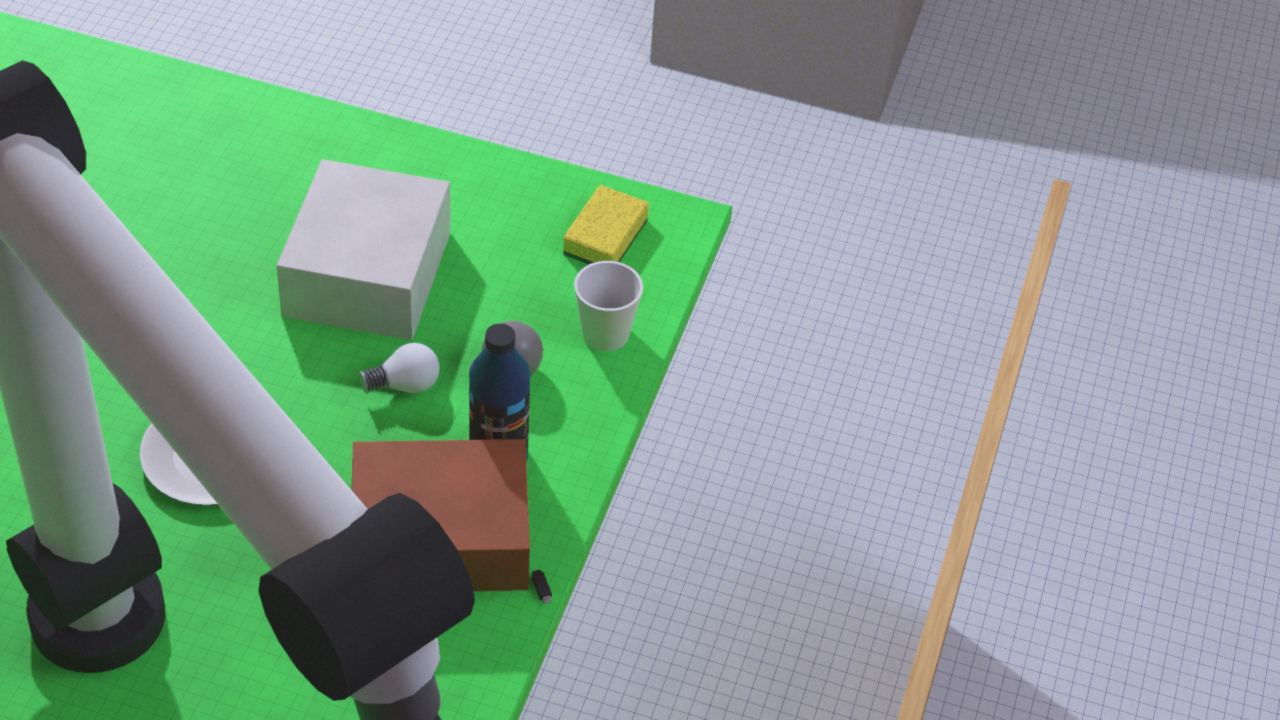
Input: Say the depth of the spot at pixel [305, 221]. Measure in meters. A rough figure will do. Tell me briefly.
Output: The camera is 2.5 meters from the spot at pixel [305, 221].
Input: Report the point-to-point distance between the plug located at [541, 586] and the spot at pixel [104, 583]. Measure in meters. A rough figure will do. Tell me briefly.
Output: Estimated: 0.4 meters.
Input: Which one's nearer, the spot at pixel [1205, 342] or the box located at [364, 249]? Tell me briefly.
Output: The box located at [364, 249] is nearer the lens.
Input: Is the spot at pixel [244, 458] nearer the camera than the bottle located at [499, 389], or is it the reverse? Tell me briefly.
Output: The nearer one is the spot at pixel [244, 458].
